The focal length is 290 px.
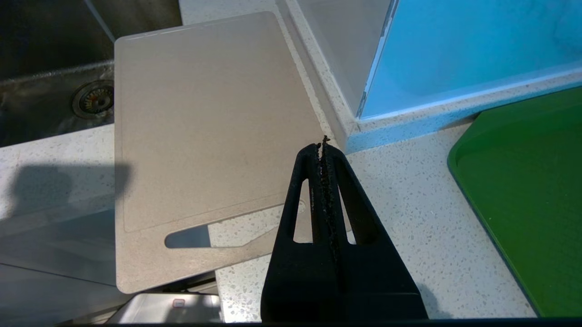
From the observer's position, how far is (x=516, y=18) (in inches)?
10.14

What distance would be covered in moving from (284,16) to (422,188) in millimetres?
298

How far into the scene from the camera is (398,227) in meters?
0.315

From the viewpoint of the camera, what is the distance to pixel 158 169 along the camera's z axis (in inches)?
13.12

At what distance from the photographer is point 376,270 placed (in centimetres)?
7.7

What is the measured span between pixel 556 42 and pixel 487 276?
10.09 inches

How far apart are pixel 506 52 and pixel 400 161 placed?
15.3 centimetres

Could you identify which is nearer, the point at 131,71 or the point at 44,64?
the point at 131,71

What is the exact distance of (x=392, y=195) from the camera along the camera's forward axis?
0.334m

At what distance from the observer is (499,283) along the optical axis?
28.7cm

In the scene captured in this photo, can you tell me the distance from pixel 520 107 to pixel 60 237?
64.7 centimetres

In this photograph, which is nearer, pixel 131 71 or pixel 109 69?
pixel 131 71

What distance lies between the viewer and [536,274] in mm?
292

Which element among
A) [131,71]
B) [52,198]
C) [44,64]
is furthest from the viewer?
[44,64]

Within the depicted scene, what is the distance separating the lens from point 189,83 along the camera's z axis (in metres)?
0.387

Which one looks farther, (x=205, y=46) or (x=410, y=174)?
(x=205, y=46)

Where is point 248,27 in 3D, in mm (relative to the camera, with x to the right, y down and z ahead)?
(-63, -202, 433)

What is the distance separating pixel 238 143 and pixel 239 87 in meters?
0.083

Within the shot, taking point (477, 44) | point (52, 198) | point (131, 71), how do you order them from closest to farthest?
point (477, 44) < point (52, 198) < point (131, 71)

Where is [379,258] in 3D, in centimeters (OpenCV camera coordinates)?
(2.4, 2.6, 8.0)

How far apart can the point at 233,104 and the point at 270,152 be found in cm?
8.4

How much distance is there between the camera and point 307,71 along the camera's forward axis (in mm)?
390

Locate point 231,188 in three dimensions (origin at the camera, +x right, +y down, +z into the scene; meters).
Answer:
(-0.067, 0.026, 0.327)
